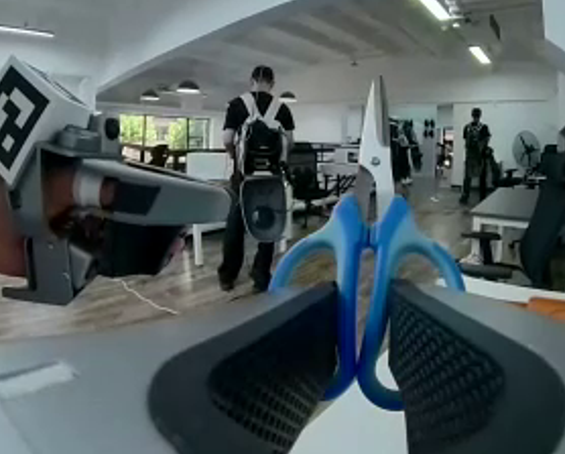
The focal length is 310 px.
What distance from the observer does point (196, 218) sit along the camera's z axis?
0.727ft

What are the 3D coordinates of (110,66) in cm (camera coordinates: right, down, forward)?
(-330.6, -266.5, 509.0)

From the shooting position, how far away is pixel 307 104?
5.345 metres

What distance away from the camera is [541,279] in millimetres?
1154

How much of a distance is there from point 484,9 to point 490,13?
0.679 ft

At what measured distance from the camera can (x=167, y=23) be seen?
3.223m

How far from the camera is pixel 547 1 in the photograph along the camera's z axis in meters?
0.657

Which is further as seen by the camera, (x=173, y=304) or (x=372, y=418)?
(x=173, y=304)

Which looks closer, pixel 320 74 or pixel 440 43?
pixel 440 43

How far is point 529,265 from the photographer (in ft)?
4.140

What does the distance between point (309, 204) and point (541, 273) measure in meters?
3.370

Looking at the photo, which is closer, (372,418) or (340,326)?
(340,326)

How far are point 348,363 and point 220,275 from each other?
2681 millimetres

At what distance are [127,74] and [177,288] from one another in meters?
3.786

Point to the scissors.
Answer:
[368, 269]

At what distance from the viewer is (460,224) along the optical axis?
13.190 feet

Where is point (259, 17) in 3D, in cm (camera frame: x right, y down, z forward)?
(-26.8, -160.2, 210.5)

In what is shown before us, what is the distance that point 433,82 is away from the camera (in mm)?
4490
